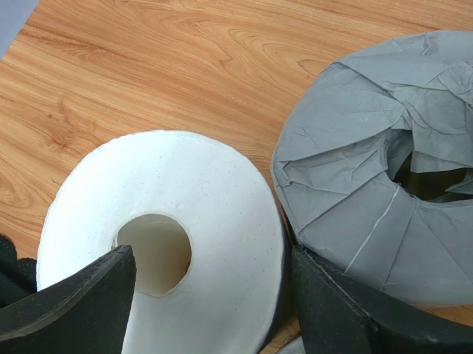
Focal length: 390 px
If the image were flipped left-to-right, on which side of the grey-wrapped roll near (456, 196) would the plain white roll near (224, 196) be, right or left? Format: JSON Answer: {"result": "right"}
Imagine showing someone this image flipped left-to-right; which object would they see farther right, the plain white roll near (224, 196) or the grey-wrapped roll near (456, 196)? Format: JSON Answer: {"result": "the plain white roll"}
